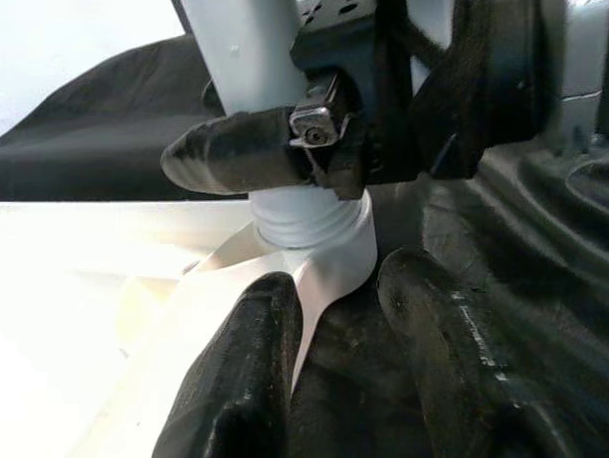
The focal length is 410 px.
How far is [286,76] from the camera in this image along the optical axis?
132 mm

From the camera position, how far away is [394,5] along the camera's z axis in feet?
0.345

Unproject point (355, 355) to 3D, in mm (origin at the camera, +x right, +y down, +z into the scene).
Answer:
(22, 53, 170)

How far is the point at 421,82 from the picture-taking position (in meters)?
0.104

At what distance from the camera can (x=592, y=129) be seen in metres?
0.094

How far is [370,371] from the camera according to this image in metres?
0.164

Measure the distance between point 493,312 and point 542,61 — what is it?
6.3cm

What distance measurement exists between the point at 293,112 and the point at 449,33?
0.146 ft

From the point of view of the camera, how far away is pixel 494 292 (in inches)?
6.74

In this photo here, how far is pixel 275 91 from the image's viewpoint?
0.134 metres

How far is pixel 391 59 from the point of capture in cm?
10.7

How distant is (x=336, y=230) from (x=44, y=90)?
1.807ft

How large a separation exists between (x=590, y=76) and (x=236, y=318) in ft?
0.303

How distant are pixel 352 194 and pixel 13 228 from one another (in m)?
0.249

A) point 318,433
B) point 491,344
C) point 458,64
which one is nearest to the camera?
point 491,344

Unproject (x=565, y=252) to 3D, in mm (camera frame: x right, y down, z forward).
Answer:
(114, 10, 175)

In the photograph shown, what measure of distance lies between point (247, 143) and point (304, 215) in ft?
0.167

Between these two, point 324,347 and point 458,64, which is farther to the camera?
point 324,347

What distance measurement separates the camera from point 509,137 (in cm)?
10.3

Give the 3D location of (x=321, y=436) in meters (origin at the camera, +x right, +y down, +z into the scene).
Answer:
(0.007, 0.078, 0.151)

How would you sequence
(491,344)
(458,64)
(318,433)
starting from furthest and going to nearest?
1. (318,433)
2. (458,64)
3. (491,344)

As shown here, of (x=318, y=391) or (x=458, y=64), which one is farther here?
(x=318, y=391)

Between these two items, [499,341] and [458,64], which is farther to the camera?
[458,64]
